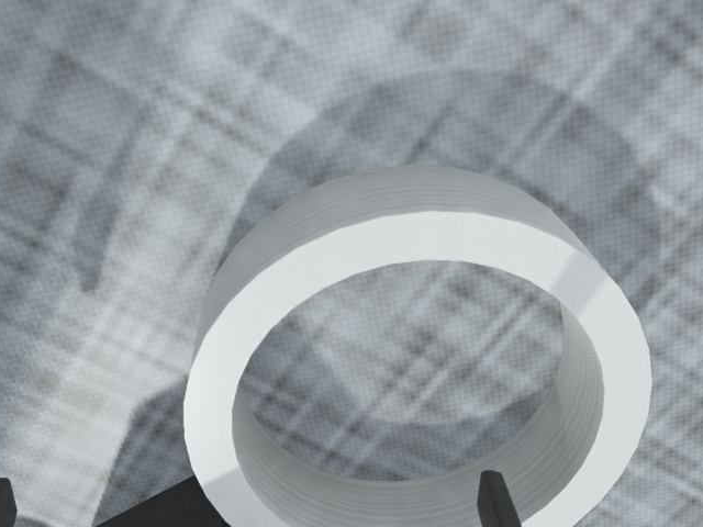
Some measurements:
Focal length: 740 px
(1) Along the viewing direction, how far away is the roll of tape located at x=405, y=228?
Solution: about 13.1 cm
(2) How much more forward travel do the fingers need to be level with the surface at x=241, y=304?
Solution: about 1.3 cm
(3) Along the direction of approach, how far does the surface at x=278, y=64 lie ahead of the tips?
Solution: about 3.7 cm
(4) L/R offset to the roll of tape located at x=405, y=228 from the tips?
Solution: right 2.9 cm
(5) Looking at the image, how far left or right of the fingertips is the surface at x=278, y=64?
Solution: right 0.7 cm
